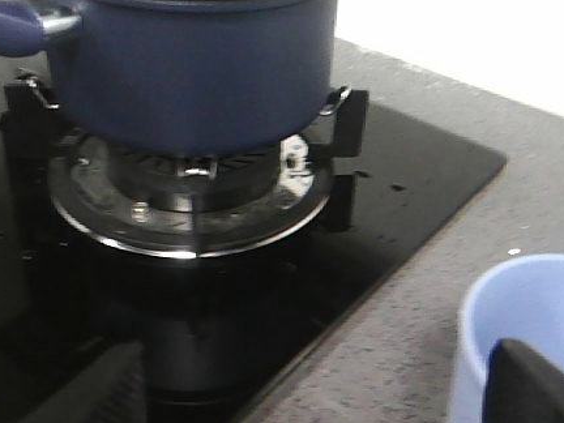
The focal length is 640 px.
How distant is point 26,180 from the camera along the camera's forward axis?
408 millimetres

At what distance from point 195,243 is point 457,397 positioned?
19.0cm

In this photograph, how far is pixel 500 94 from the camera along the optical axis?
54.4 cm

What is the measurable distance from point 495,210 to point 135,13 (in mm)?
257

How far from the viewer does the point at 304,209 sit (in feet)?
1.27

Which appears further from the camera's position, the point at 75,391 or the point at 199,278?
the point at 199,278

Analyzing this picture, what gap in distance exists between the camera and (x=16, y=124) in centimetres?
39.0

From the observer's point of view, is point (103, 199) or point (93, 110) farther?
point (103, 199)

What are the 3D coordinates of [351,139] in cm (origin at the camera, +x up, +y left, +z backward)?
(4.8, -4.6, -41.8)

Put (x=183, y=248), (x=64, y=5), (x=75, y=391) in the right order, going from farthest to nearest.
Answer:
1. (x=183, y=248)
2. (x=64, y=5)
3. (x=75, y=391)

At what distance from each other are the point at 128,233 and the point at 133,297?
4.3 cm

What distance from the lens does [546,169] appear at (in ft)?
1.49

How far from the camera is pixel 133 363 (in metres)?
0.11

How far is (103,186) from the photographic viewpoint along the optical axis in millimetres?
386

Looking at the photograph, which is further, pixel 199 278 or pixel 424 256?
pixel 424 256

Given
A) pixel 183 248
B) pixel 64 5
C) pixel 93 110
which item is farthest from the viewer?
pixel 183 248

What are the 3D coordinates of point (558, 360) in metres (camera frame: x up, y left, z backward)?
(-0.056, -0.103, -0.233)

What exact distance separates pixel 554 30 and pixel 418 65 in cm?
12.6

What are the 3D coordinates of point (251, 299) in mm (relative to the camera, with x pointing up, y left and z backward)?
(-46, 16, -333)

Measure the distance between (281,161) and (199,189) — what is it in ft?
0.23

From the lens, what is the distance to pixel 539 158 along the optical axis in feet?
1.52

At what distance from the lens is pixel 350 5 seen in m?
0.60

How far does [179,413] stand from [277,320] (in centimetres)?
6.8
